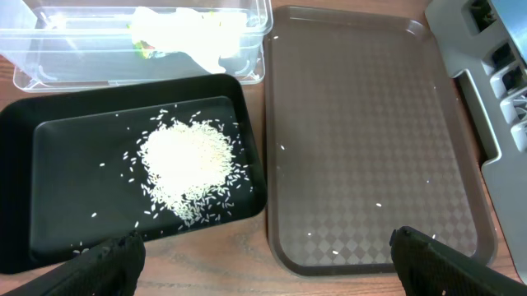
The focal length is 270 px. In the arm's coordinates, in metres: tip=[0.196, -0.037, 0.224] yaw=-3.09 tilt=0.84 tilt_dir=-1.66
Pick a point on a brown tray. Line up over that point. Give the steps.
Brown tray: pixel (372, 168)
Going straight down, the gripper lands at: (233, 250)
Offset right in the image ≈ 0.186 m
Offset up in the image ≈ 0.109 m
Image right, in the arm's axes = (cos(yaw), sin(yaw)) = (cos(-3.09), sin(-3.09)) = (-0.999, -0.052)
Image up, in the arm's axes = (-sin(yaw), cos(yaw)) = (0.052, -0.999)
Move = offset right * image right + offset up * image up = 0.186 * (-0.999, -0.052) + 0.109 * (0.052, -0.999) = (-0.180, -0.119) m
New position = tip + move = (0.196, -0.037) + (-0.180, -0.119) = (0.016, -0.156) m
Distance to move = sqrt((-0.180)^2 + (-0.119)^2) = 0.216 m
Lined up before moving (within 0.02 m)? 0.216 >= 0.02, so no
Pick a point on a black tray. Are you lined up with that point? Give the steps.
Black tray: pixel (70, 131)
Going straight down, the gripper lands at: (233, 250)
Offset right in the image ≈ -0.210 m
Offset up in the image ≈ 0.137 m
Image right, in the arm's axes = (cos(yaw), sin(yaw)) = (cos(-3.09), sin(-3.09)) = (-0.999, -0.052)
Image up, in the arm's axes = (-sin(yaw), cos(yaw)) = (0.052, -0.999)
Move = offset right * image right + offset up * image up = -0.210 * (-0.999, -0.052) + 0.137 * (0.052, -0.999) = (0.217, -0.126) m
New position = tip + move = (0.196, -0.037) + (0.217, -0.126) = (0.413, -0.163) m
Distance to move = sqrt(0.217^2 + (-0.126)^2) = 0.251 m
Lined up (within 0.02 m)? 0.251 >= 0.02, so no
